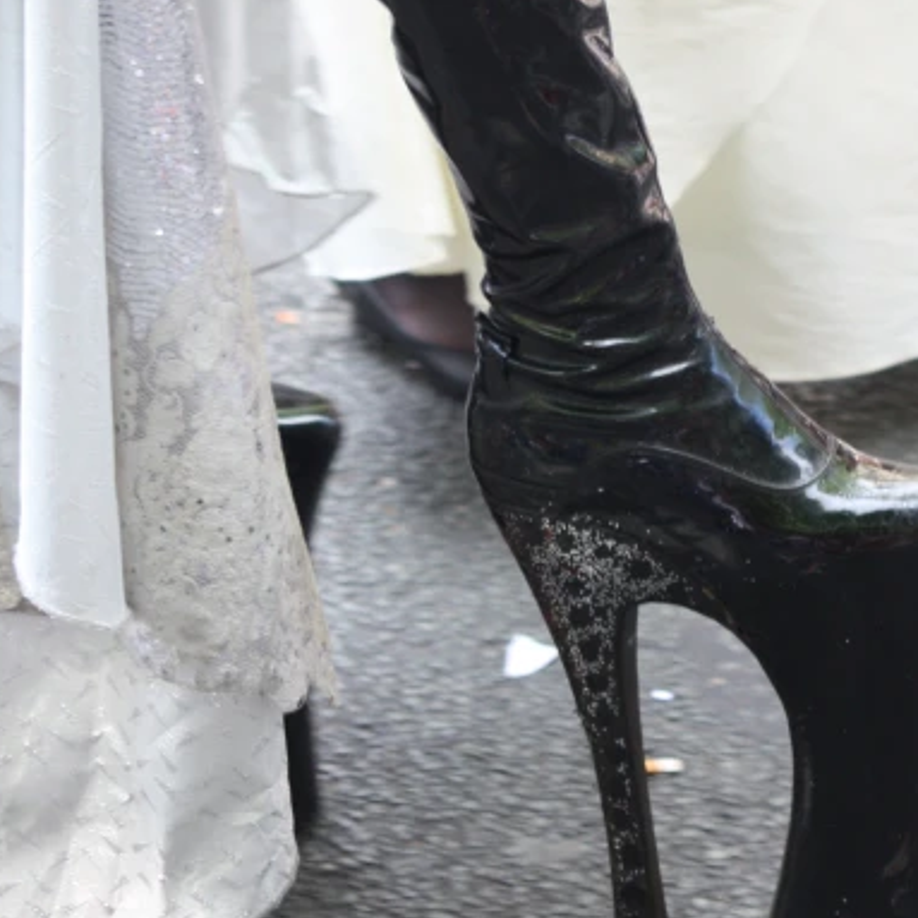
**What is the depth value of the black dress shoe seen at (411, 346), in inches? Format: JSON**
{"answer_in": 100.2}

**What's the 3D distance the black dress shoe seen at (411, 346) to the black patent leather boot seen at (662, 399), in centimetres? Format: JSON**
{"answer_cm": 83.2}

